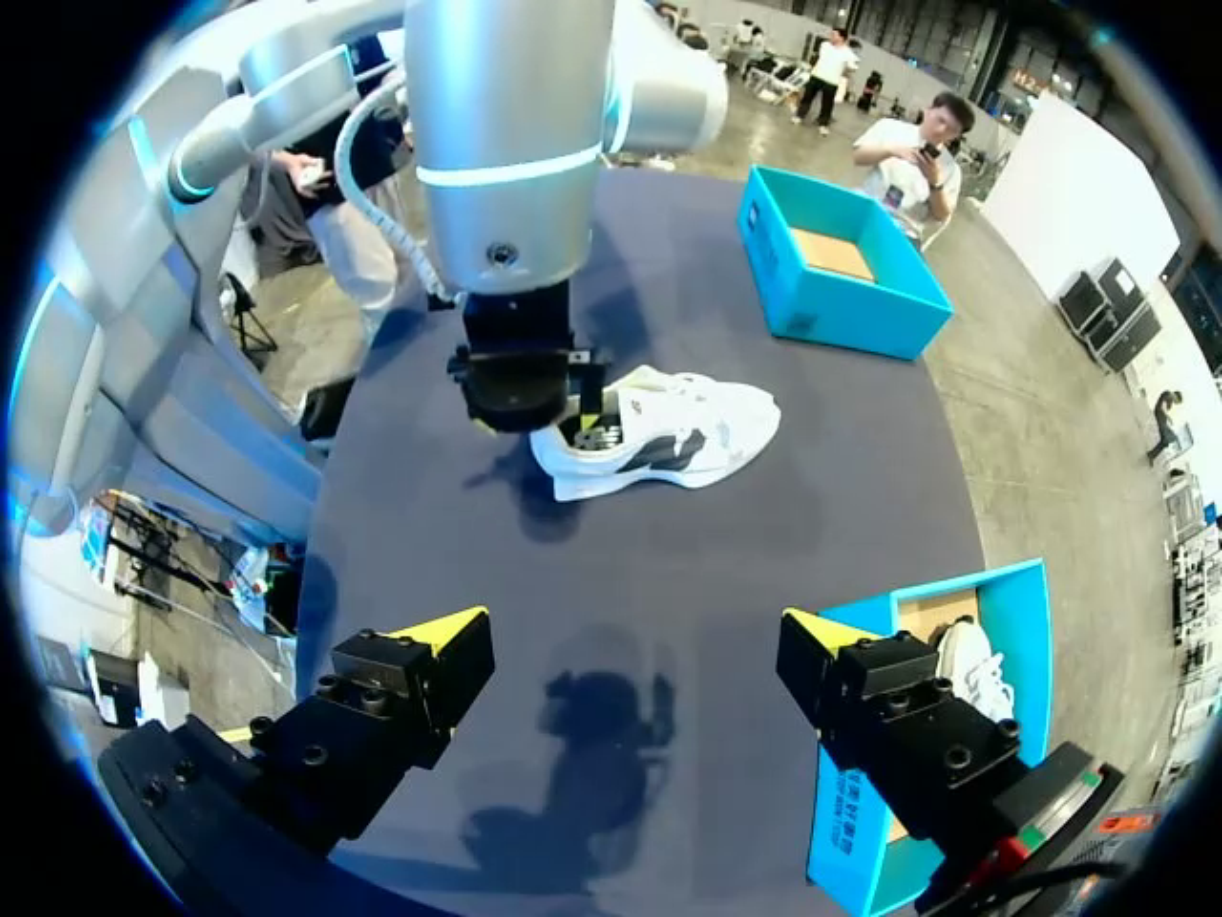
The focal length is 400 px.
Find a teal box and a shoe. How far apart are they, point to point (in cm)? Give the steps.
Teal box: pixel (898, 314), depth ≈ 49.5 cm
Shoe: pixel (684, 428), depth ≈ 40.3 cm
Gap across the image ≈ 40.9 cm
Depth gap = 49.5 - 40.3 = 9.2 cm
Total distance = √(gap across the image² + depth gap²) = √(40.9² + 9.2²) = 41.9 cm
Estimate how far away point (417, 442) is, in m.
0.465
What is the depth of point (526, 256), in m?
0.181
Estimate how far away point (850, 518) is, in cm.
46.3
